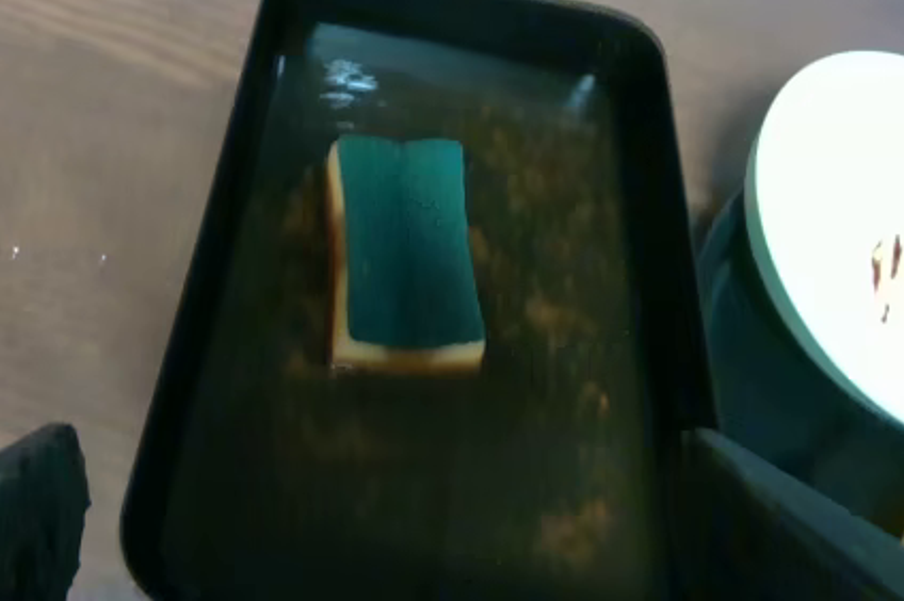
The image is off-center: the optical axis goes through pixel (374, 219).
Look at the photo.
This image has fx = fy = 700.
<question>Tell me the x, y, z offset in inches from the gripper's fingertips to the sponge, along camera axes x right, y down, z forward.</question>
<answer>(0.5, -0.1, 6.2)</answer>
